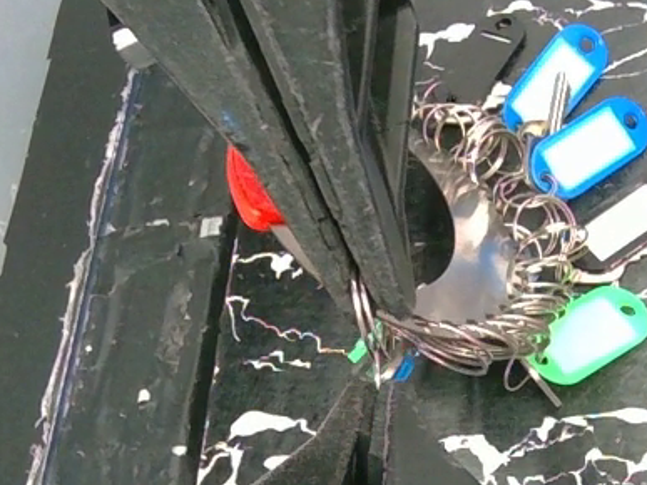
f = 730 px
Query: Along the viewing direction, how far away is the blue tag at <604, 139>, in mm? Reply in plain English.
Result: Looking through the camera, the blue tag at <604, 139> is about 241 mm away.
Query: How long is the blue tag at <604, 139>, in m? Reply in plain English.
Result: The object referred to as the blue tag at <604, 139> is roughly 0.04 m long.
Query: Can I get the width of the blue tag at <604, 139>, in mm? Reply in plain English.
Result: The blue tag at <604, 139> is approximately 21 mm in width.
